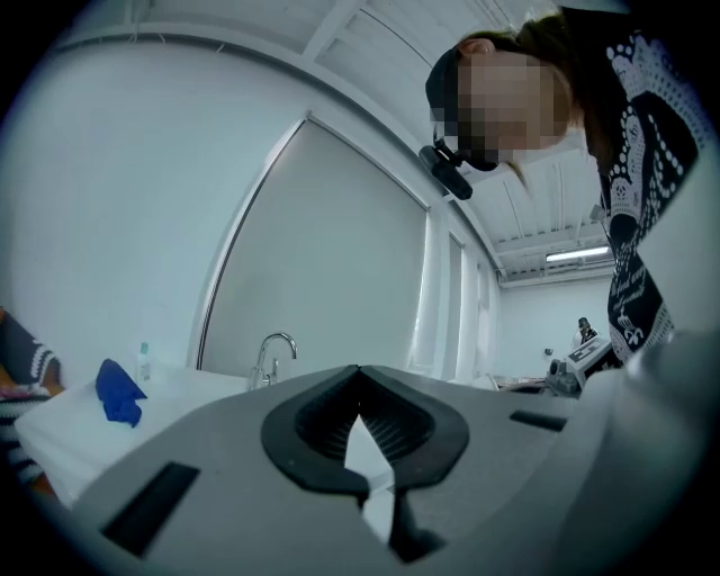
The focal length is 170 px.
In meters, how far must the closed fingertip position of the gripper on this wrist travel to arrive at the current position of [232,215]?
0.782

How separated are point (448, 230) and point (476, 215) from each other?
936 mm

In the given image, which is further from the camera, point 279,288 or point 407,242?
point 407,242

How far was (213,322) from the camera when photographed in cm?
61.6

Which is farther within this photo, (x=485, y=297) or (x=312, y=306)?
(x=485, y=297)

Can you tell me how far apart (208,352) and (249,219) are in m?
0.670

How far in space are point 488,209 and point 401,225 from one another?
1685 mm

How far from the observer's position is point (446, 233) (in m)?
1.762

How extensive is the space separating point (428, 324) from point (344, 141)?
1.823 m

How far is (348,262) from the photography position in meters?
1.105

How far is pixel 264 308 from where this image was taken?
769 millimetres

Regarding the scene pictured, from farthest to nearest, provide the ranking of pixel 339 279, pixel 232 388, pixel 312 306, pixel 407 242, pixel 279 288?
pixel 407 242, pixel 339 279, pixel 312 306, pixel 279 288, pixel 232 388

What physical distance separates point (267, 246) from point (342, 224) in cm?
52.3

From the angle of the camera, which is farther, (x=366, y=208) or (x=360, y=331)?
(x=366, y=208)

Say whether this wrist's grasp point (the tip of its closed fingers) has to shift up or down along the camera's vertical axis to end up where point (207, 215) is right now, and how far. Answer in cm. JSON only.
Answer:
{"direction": "up", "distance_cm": 32.9}

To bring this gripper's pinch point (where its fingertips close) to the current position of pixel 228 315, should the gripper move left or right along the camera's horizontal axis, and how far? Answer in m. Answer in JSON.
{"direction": "left", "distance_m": 0.593}

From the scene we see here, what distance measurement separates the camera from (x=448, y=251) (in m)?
1.736

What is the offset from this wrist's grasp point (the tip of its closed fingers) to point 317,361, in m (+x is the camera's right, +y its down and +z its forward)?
(-0.229, 0.377, 0.790)

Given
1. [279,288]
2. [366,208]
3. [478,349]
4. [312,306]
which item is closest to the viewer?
[279,288]

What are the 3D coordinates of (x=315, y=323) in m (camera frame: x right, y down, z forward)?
(-0.231, 0.212, 0.924)

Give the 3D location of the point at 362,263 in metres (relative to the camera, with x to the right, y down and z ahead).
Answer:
(0.041, -0.154, 1.183)

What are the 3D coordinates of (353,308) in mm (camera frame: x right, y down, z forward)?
(-20, 150, 1095)

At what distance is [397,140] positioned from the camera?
4.381 ft

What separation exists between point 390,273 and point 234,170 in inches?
47.60

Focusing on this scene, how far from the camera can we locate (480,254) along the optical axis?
257.2 centimetres

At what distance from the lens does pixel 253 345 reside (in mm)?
712

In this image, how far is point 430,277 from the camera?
163.3 cm
